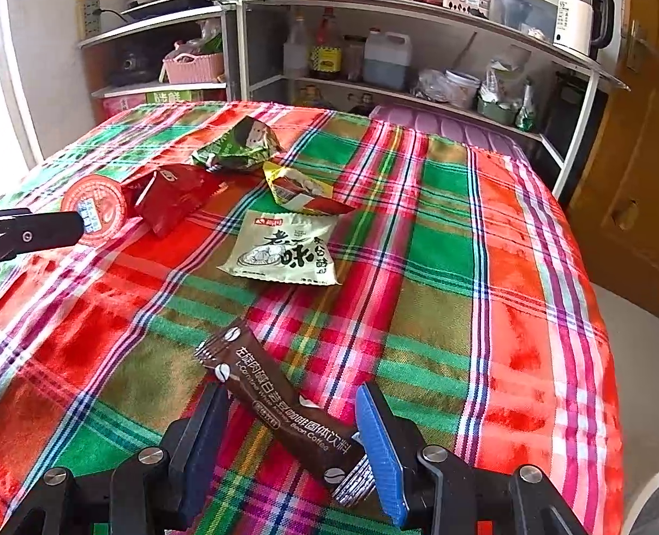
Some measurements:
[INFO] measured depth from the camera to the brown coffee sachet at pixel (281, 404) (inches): 5
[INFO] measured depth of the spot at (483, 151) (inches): 13
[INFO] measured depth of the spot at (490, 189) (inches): 11
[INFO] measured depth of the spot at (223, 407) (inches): 4
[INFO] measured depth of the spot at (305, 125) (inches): 13
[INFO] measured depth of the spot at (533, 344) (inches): 6
